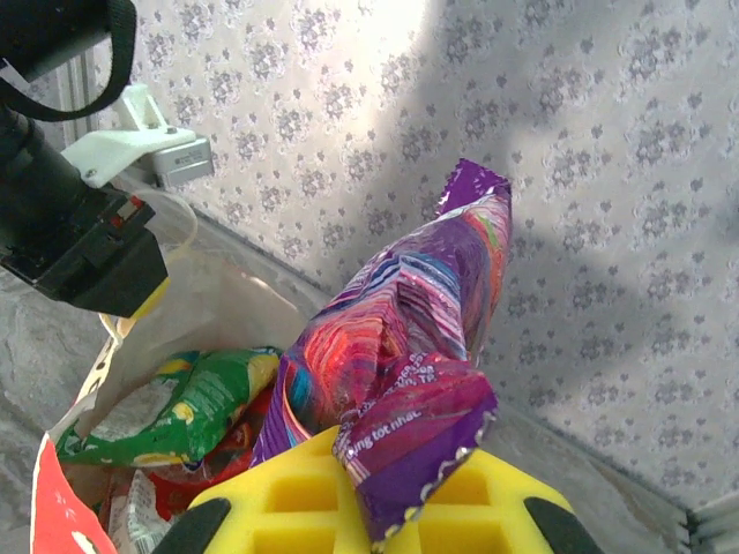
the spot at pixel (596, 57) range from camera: 451 millimetres
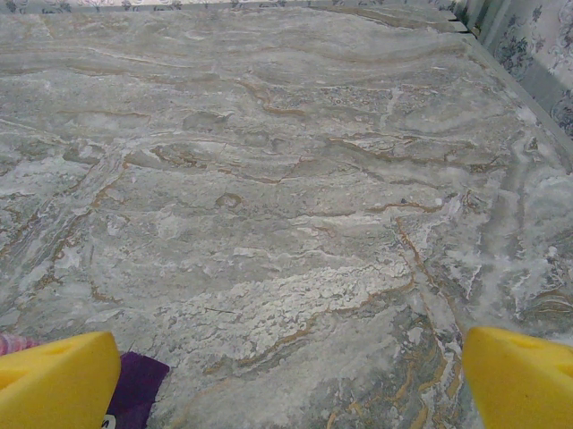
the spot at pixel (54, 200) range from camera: 200 millimetres
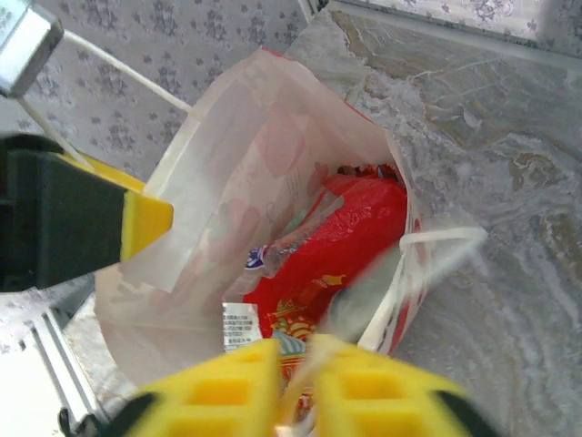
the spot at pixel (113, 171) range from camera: 221 millimetres
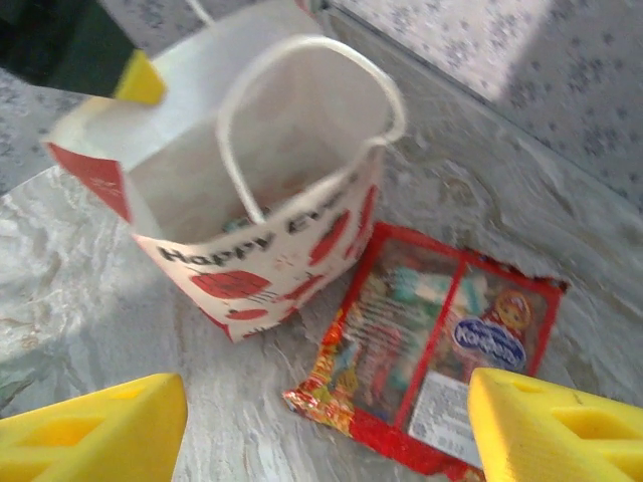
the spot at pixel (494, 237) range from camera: 473 millimetres
